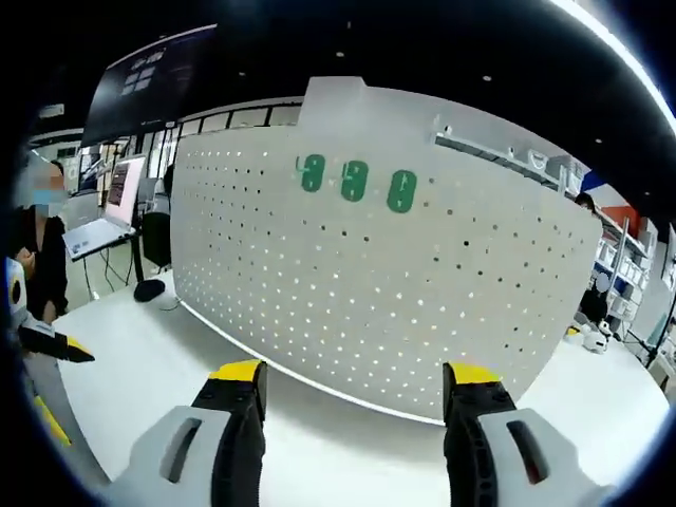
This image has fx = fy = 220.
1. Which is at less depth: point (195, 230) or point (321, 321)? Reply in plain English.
That would be point (321, 321).
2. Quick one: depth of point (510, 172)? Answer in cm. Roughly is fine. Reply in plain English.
It's about 17 centimetres away.
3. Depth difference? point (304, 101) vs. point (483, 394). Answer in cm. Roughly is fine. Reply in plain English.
It's 237 centimetres farther away.
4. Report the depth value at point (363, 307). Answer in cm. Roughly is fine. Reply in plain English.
Looks like 26 centimetres.
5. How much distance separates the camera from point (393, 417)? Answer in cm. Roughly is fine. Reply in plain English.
Point (393, 417) sits about 28 centimetres away.
